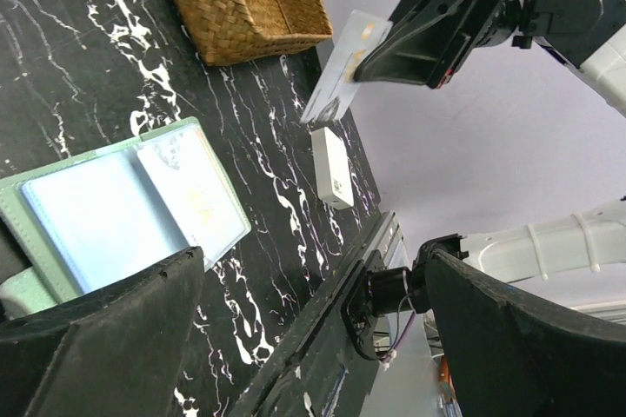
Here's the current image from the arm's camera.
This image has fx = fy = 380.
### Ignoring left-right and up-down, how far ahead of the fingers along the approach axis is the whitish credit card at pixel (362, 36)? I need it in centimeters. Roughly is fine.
18 cm from the fingertips.

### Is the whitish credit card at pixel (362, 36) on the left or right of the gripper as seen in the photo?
Should be right.

